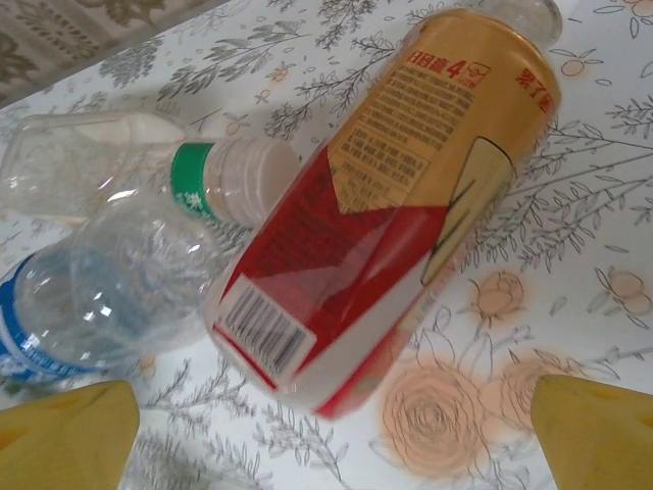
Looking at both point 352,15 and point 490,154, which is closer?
point 490,154

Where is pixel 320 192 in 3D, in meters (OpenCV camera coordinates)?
(-0.003, -0.017, 0.130)

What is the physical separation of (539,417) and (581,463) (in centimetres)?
1.5

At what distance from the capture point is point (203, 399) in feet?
0.66

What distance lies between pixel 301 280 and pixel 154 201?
0.09 m

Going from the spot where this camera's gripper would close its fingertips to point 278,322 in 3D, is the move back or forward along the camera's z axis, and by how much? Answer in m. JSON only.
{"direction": "forward", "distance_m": 0.030}

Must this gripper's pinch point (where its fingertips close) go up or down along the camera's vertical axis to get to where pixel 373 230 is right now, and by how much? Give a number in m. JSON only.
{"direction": "up", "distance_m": 0.040}

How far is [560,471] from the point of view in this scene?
0.09 meters

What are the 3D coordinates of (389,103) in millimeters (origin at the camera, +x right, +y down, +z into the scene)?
(20, -46, 130)

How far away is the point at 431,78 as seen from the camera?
126 mm

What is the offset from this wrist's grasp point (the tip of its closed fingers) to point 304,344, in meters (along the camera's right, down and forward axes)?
(-0.009, -0.006, 0.025)

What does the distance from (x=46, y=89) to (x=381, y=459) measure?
0.37 metres

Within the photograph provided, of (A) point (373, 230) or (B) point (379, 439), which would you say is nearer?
(A) point (373, 230)

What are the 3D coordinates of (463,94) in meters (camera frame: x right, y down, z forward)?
(0.041, -0.046, 0.122)

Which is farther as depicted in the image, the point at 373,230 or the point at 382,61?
the point at 382,61

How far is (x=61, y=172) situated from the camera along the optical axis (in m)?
0.23

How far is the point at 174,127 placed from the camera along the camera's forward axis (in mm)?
205

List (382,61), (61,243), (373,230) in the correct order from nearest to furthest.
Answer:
1. (373,230)
2. (61,243)
3. (382,61)

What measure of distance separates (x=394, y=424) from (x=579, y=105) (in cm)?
15.7

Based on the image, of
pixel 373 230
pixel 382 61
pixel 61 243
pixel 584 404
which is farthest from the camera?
pixel 382 61

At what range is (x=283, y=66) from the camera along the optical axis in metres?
0.24

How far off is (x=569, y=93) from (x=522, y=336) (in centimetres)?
10.8

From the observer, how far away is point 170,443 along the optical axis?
0.20m

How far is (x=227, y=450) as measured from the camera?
18.8cm

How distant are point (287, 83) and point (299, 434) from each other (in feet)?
0.62

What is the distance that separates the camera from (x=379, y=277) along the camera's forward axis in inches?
4.69

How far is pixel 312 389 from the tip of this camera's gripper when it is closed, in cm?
2.6
